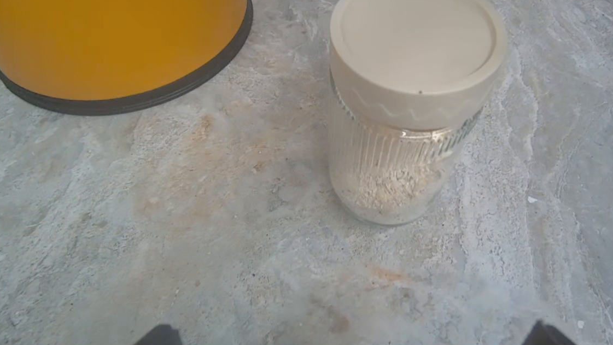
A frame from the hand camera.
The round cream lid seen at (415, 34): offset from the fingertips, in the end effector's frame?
Measured from the fingertips in the gripper frame, the round cream lid seen at (415, 34) lies 2.6 centimetres to the right, 4.8 centimetres up and 10.2 centimetres forward.
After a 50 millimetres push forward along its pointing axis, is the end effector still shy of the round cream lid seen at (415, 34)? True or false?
true
